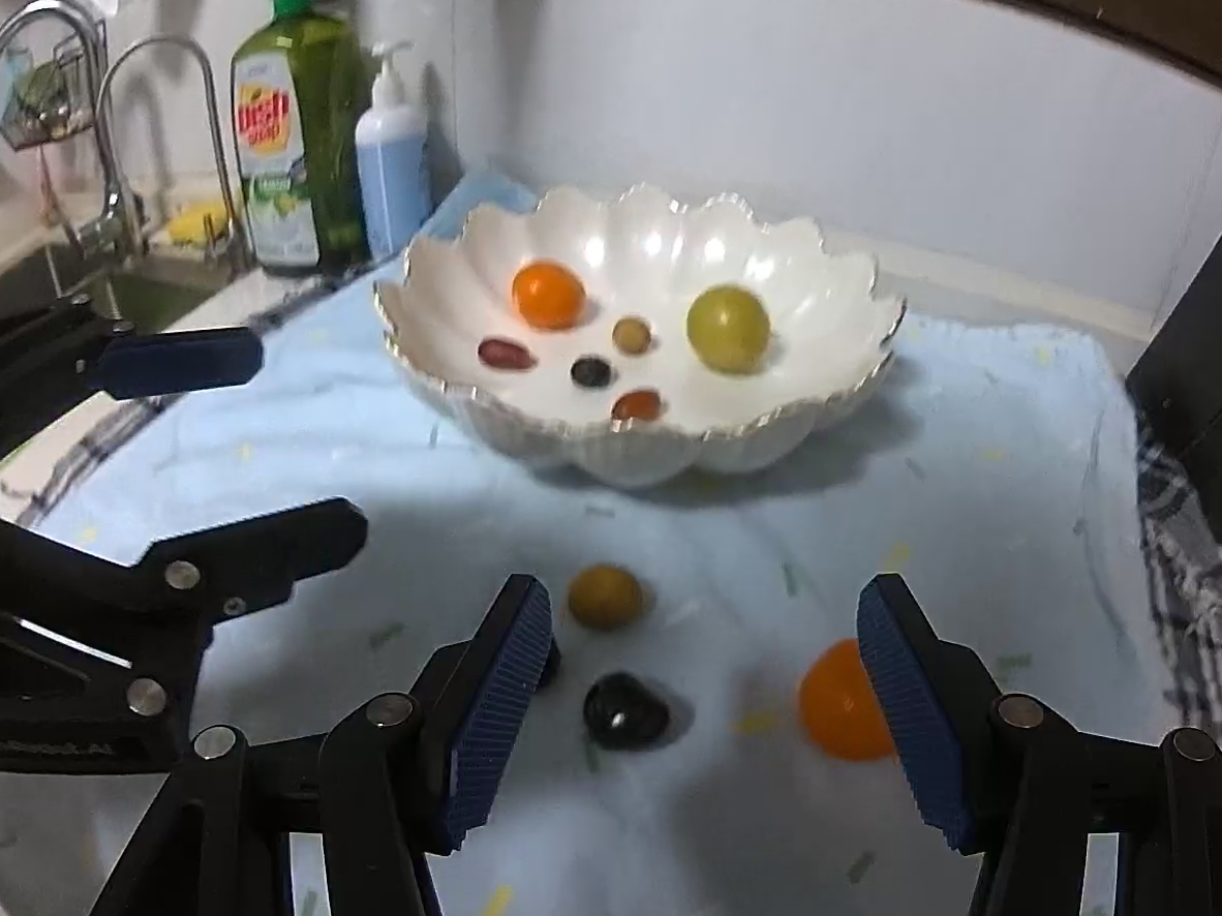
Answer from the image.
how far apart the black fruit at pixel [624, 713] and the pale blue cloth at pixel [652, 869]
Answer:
5.2 cm
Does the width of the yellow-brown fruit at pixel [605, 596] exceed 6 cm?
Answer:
No
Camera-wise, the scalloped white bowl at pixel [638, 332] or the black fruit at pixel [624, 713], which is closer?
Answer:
The black fruit
